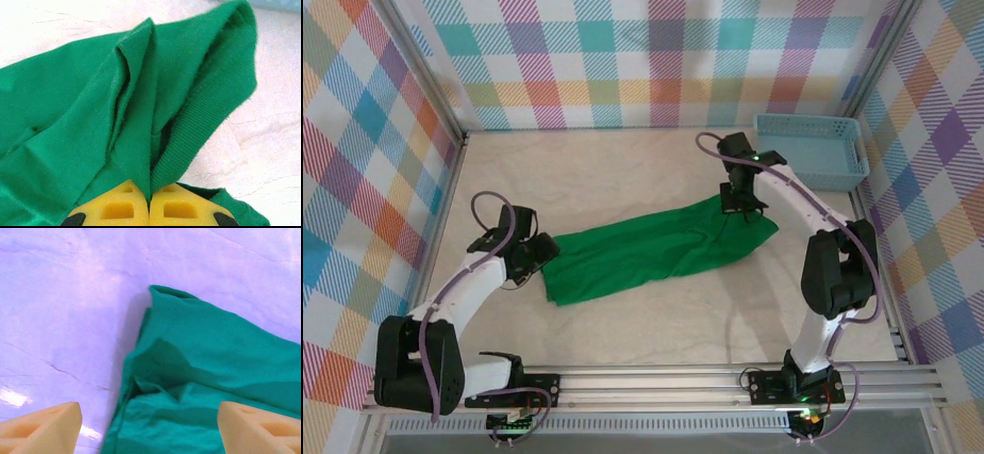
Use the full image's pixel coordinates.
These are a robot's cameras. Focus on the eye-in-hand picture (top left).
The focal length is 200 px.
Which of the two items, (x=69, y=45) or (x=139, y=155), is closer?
(x=139, y=155)

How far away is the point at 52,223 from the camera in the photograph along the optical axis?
0.160 metres

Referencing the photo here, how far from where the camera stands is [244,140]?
22.2 cm

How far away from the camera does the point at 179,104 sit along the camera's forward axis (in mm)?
79

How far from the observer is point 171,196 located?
0.240 ft

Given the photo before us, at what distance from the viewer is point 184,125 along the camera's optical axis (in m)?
0.076

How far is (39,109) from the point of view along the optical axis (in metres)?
0.174

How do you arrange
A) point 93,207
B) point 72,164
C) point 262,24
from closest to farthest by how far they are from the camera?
point 93,207
point 72,164
point 262,24

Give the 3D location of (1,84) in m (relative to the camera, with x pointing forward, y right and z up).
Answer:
(0.169, -0.129, 0.025)

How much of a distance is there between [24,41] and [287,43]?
0.268 meters

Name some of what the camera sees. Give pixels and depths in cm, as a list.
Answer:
- ribbed collar [198, 131]: 7.6 cm

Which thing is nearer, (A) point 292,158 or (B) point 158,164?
(B) point 158,164

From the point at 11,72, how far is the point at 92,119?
0.278 ft

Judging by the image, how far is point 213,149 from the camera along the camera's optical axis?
0.216 m

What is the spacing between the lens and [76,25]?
183 millimetres

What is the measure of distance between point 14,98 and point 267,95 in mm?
254

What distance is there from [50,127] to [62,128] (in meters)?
0.012

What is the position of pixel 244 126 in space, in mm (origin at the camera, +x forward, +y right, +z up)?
(221, 103, -15)
